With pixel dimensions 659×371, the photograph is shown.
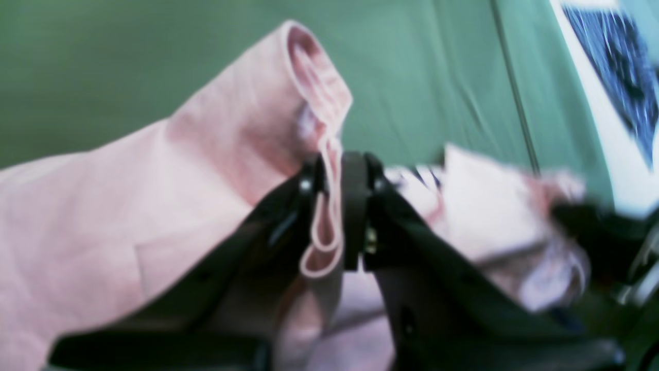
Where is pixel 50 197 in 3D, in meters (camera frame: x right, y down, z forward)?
(-0.144, 0.005, 0.139)

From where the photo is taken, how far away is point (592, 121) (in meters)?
0.398

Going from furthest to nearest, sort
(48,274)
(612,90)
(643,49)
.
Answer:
(643,49) → (612,90) → (48,274)

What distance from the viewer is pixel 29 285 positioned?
128 millimetres

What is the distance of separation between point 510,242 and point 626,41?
595mm

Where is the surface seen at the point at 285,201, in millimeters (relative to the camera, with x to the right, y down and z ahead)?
(-16, 4, 88)

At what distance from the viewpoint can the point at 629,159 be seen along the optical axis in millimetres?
417

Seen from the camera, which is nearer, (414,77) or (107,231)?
(107,231)

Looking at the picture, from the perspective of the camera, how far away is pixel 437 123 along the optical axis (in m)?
0.277

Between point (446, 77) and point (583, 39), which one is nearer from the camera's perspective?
point (446, 77)

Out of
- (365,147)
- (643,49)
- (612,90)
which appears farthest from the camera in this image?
(643,49)

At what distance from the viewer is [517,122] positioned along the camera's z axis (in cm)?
32.9

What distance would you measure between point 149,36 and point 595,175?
20.24 inches

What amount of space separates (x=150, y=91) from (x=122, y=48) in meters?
0.032

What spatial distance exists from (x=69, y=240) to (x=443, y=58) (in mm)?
344

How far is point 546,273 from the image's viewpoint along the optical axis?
0.841ft

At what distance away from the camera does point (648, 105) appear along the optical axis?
49.5 centimetres

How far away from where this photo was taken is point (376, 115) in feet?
0.821

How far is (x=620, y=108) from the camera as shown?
44.4 cm

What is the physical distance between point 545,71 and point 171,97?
17.88 inches

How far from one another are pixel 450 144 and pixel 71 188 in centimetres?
28.8

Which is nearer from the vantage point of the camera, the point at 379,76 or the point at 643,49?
the point at 379,76

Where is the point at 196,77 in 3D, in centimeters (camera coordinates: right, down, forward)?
(-9.7, -7.8, 19.5)
